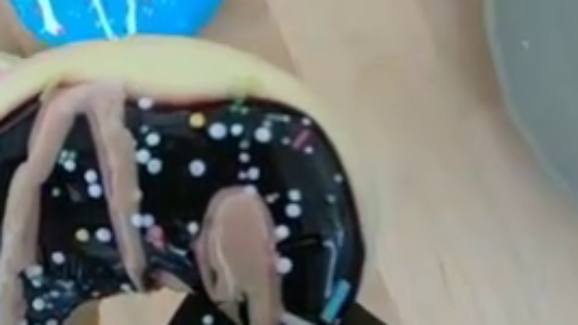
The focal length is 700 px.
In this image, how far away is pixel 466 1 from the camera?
246mm

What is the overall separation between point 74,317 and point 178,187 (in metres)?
0.026

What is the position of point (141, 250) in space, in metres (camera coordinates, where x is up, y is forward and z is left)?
(-0.012, 0.093, 0.020)

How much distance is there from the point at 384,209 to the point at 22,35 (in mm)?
153

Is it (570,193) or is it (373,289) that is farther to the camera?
(373,289)

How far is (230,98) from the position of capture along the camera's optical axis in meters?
0.093

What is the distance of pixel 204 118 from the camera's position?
0.091 meters

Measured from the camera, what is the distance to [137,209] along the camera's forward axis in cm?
9.2

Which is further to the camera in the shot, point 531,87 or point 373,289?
point 373,289

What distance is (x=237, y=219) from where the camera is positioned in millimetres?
90

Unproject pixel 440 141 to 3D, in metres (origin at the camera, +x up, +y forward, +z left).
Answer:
(0.007, 0.256, -0.052)

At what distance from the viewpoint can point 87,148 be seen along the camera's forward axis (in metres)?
0.092

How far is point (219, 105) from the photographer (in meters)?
0.092

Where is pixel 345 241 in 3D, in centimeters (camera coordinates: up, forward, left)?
(-1.0, 9.2, -0.7)

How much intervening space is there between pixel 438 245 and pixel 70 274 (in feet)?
0.621

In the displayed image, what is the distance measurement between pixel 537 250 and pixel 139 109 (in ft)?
0.667

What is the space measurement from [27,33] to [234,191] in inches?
8.00

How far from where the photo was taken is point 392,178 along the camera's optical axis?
261 mm

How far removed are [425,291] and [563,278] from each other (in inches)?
1.87

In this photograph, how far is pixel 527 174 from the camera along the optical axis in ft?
0.839
